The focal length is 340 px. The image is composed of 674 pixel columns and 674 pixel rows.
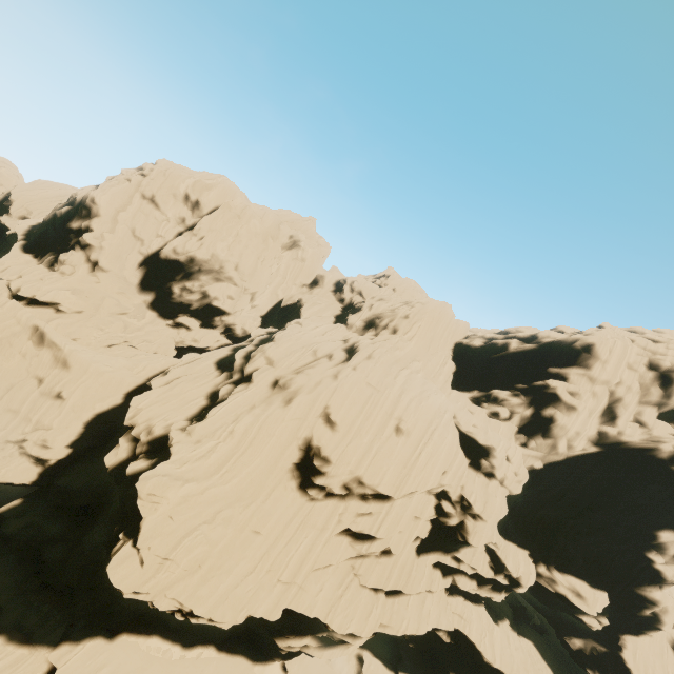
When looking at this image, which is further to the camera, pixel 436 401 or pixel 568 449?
pixel 568 449

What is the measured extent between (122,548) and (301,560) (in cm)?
1181

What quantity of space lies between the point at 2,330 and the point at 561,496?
59414mm

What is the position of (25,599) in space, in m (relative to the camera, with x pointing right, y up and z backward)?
(-25.37, -21.42, -27.47)

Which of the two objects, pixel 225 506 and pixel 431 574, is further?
pixel 431 574

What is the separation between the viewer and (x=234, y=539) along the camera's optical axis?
23.4 meters

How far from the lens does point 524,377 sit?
36750 millimetres

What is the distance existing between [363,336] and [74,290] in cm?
3032

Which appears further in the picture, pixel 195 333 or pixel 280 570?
pixel 195 333

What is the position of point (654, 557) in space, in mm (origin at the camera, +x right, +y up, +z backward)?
(33094, -22996, -35125)

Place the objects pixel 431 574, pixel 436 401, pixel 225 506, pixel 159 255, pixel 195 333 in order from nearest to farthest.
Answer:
pixel 225 506 < pixel 436 401 < pixel 431 574 < pixel 159 255 < pixel 195 333

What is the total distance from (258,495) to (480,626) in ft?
100

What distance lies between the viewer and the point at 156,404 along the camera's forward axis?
98.3 feet

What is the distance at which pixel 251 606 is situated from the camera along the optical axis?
21719 mm

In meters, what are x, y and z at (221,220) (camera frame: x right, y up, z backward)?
(-12.78, 12.90, -37.34)

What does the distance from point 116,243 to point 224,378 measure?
1850cm

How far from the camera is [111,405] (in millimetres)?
33094

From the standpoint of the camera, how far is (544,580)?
125 ft

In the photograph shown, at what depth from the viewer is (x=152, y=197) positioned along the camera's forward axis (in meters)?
35.5

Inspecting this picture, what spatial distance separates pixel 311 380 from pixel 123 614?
76.6 ft

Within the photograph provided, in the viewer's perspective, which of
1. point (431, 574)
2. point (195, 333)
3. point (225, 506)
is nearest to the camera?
point (225, 506)

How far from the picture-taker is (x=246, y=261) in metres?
41.5

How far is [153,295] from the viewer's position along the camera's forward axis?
4150cm
